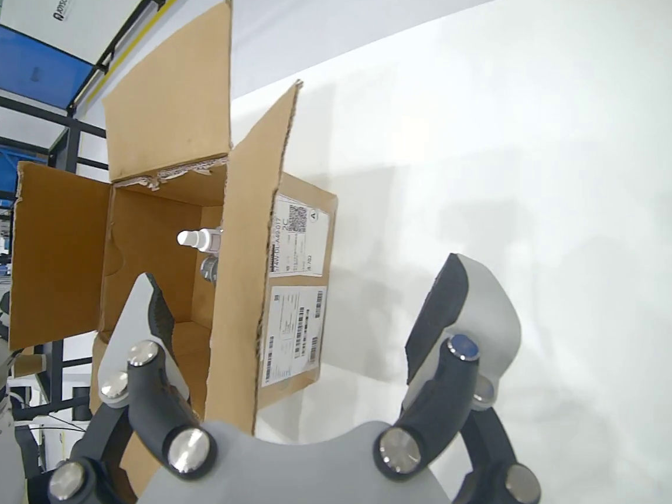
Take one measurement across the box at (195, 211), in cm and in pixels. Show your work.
True size ≈ 39.9 cm
Endpoints: (18, 192), (333, 227)
Size in pixels = sqrt((333 - 18)^2 + (227 - 192)^2) = 317 px
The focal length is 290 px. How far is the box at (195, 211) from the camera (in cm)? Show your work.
Distance from the camera = focal length * true size / size in pixels = 290 * 39.9 / 317 = 36.5 cm
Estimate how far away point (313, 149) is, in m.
0.38
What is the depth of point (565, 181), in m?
0.21
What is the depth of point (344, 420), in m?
0.32
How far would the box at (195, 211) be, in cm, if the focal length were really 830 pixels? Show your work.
Distance from the camera = focal length * true size / size in pixels = 830 * 39.9 / 317 = 104.5 cm
